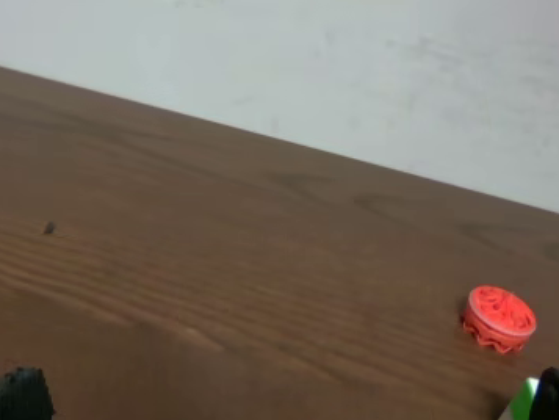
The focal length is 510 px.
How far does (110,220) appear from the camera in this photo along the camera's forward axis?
16.17 inches

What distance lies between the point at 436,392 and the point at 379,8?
0.38m

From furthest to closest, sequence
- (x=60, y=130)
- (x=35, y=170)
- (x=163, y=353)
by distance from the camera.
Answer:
(x=60, y=130) → (x=35, y=170) → (x=163, y=353)

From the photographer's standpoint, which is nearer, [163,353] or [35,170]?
[163,353]

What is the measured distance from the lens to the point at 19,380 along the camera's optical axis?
0.287ft

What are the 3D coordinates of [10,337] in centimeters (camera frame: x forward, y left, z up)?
(29.6, 15.8, -7.5)

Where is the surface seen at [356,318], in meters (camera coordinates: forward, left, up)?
(0.374, -0.057, -0.080)

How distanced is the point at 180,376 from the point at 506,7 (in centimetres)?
46.5

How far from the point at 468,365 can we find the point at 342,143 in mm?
317

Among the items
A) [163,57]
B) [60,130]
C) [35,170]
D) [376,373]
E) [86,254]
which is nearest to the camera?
[376,373]

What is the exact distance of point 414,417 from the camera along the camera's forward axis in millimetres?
309

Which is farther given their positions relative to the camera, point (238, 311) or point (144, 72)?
point (144, 72)

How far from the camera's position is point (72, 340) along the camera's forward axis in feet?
1.00

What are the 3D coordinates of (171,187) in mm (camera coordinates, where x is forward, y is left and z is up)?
(471, 100, 21)

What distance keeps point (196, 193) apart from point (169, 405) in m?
0.23

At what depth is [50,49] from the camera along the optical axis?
0.60 m

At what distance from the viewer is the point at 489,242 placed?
1.687 ft

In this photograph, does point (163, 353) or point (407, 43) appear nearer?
point (163, 353)

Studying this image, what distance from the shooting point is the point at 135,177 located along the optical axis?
0.47 meters

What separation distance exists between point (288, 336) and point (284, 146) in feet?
0.99

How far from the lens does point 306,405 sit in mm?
300

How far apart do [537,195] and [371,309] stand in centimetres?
33.7

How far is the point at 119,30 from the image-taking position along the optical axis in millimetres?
575
